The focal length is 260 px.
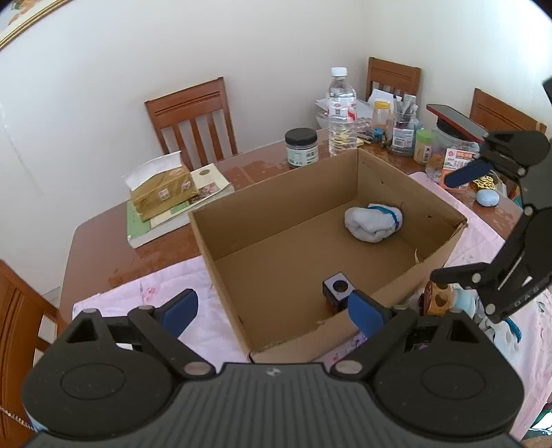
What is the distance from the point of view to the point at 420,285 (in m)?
0.278

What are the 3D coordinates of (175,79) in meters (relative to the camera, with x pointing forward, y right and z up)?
(0.986, -0.456, 0.714)

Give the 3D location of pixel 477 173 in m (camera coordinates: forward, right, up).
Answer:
(0.175, 0.187, 0.053)

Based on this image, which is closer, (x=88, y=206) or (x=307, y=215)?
(x=307, y=215)

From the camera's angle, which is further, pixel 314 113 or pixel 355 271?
pixel 314 113

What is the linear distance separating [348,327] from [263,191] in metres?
0.218

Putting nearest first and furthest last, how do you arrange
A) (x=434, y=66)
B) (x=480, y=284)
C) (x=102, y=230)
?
1. (x=480, y=284)
2. (x=102, y=230)
3. (x=434, y=66)

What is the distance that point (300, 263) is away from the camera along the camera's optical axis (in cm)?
37.5

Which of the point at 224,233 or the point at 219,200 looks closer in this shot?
the point at 219,200

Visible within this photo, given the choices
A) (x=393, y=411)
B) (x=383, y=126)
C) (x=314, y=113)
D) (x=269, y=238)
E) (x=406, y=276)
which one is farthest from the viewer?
(x=314, y=113)

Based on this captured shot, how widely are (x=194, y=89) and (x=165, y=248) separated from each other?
36.28 inches

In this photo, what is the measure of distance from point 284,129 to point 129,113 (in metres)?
0.842

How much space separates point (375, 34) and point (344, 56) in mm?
252

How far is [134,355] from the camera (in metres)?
0.060

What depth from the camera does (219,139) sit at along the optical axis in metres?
1.209

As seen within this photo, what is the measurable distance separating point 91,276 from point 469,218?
2.433 ft

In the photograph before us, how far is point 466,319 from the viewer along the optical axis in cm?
7.0

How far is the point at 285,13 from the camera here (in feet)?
3.143

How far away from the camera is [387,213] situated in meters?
0.359

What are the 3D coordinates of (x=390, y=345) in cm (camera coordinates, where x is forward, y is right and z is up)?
(6.7, 3.5, -3.4)

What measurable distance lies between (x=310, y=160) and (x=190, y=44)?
91.9 cm

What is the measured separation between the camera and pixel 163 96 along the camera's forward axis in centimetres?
99.0

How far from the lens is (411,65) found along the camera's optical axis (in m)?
1.008
